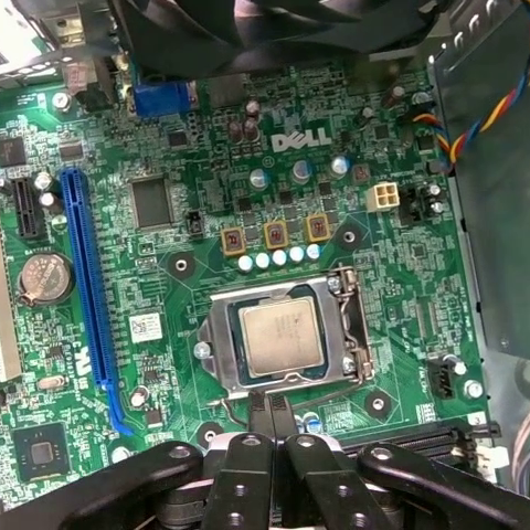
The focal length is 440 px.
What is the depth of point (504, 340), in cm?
19.4
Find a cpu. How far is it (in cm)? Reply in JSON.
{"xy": [278, 337], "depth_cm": 18.9}
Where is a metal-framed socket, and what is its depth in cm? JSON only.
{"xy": [215, 351], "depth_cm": 19.2}
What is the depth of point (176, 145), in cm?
19.5
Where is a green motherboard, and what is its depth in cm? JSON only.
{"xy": [175, 145], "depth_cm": 19.5}
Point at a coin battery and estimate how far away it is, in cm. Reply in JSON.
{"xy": [44, 277], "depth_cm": 18.5}
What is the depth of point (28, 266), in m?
0.185
